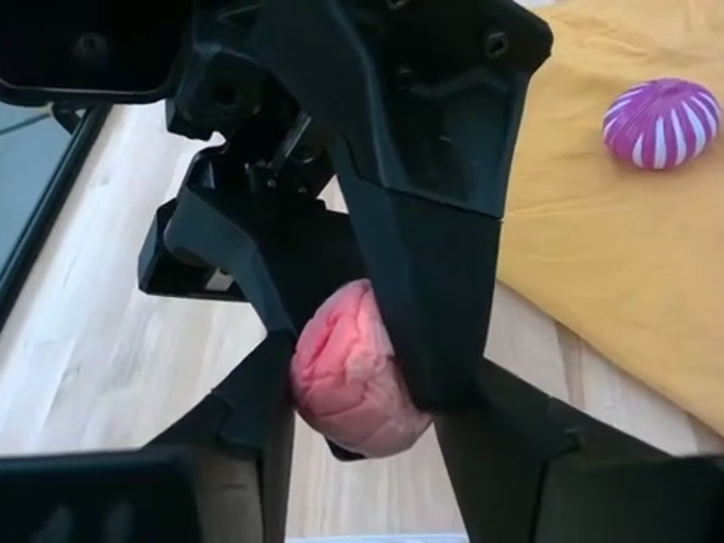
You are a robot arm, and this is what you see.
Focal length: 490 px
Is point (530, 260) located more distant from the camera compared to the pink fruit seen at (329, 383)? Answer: Yep.
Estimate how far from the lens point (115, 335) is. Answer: 38.9 centimeters.
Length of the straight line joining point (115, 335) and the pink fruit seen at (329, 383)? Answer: 37.0 centimeters.
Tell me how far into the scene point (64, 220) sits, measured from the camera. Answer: 52.1 centimeters.
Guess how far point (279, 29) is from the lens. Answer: 8.9 centimeters.
